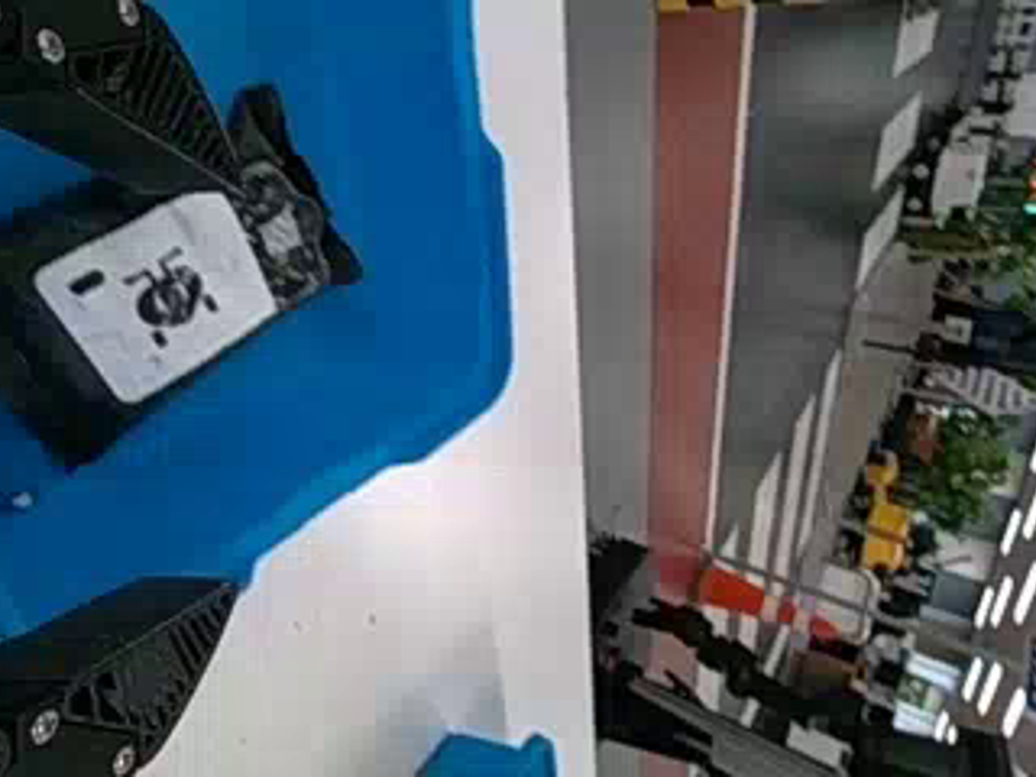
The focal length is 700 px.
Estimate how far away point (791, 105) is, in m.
3.58
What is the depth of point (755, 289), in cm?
375.8
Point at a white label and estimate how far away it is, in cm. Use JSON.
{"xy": [157, 296], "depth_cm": 23.2}
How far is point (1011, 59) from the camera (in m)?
9.73
